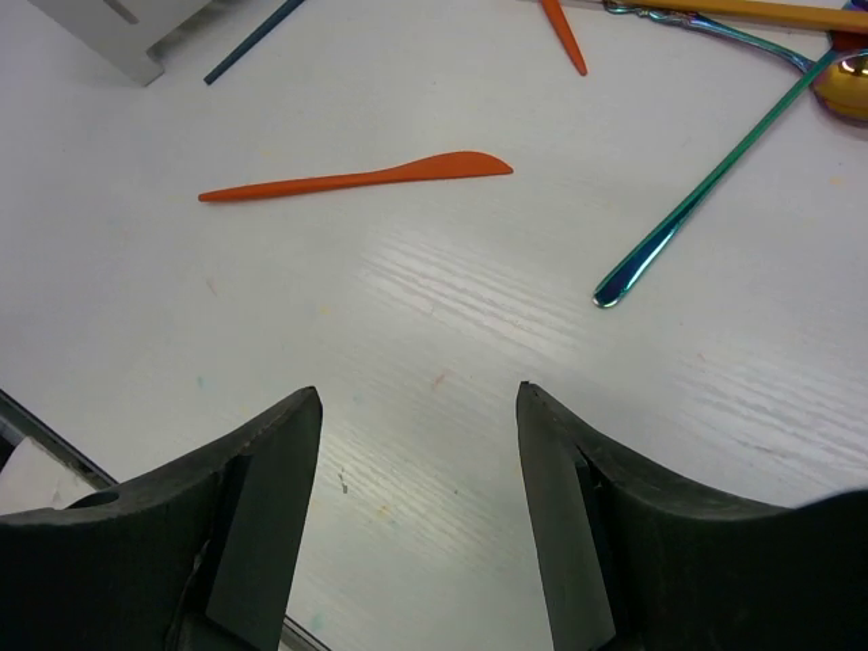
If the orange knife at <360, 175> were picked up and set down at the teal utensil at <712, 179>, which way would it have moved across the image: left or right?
right
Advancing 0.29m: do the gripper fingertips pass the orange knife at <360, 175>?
yes
